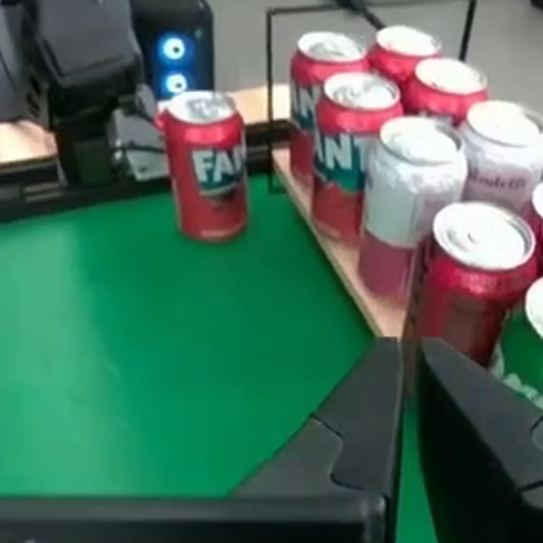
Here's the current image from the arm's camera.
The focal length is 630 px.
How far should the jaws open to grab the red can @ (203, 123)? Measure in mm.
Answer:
The red can @ (203, 123) has a width of 60 millimetres.
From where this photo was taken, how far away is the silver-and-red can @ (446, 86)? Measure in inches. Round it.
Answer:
From the viewpoint of this photo, the silver-and-red can @ (446, 86) is 18 inches away.
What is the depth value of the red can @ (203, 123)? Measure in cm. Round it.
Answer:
The distance from the camera to the red can @ (203, 123) is 48 centimetres.
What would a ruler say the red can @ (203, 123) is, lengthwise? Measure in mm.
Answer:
The real-world length of the red can @ (203, 123) comes to approximately 126 millimetres.
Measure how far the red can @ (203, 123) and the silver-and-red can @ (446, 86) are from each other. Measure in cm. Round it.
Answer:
The red can @ (203, 123) and the silver-and-red can @ (446, 86) are 19 centimetres apart.
